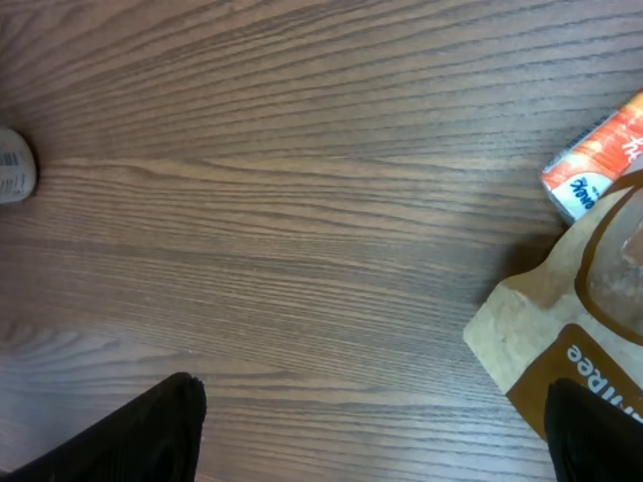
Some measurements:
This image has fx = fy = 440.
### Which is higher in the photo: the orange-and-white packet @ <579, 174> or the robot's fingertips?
The orange-and-white packet @ <579, 174>.

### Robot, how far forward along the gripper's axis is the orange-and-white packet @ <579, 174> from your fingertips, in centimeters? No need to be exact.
14 centimeters.

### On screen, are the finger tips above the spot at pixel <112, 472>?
Yes.

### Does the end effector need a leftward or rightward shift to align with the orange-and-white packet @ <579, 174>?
Right.

